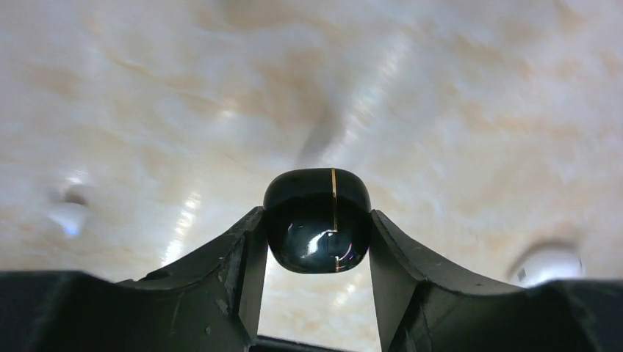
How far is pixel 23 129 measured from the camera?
0.15 meters

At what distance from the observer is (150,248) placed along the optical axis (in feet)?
0.69

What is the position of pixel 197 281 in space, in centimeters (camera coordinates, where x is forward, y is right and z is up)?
(6.5, -2.4, -2.2)

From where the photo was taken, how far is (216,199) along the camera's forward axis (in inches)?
7.51

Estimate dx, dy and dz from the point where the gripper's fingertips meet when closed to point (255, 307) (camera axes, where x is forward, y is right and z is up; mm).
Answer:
(-37, -22, -27)

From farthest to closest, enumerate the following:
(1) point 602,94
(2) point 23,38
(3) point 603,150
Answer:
(3) point 603,150 > (1) point 602,94 > (2) point 23,38

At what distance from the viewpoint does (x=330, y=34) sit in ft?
0.47

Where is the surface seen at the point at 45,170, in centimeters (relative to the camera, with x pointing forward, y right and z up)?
(16.9, -14.6, 0.3)

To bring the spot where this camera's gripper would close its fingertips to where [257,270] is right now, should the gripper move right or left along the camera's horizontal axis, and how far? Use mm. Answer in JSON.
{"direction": "left", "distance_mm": 21}

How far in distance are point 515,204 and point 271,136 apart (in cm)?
17.3

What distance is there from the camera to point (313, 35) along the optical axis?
0.14 metres

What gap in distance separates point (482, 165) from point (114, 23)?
0.676 feet

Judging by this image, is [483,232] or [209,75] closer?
[209,75]

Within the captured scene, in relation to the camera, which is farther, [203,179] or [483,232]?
[483,232]

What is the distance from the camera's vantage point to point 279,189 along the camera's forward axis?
0.13 metres

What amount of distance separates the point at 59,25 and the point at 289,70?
97 mm

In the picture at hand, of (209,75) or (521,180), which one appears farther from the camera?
(521,180)

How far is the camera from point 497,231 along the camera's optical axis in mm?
231

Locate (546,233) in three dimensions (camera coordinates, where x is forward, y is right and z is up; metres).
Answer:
(0.238, 0.174, -0.044)

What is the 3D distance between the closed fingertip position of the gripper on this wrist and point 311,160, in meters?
0.04

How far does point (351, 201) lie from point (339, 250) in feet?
0.07

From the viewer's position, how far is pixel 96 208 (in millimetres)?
186

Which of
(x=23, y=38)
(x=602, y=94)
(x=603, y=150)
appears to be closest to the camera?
(x=23, y=38)

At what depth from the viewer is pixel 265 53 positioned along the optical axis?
14.6cm

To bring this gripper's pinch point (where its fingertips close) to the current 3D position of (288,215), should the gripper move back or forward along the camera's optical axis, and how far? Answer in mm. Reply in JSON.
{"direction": "back", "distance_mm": 23}

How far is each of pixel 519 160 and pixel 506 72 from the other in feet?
0.20

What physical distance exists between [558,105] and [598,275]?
200 mm
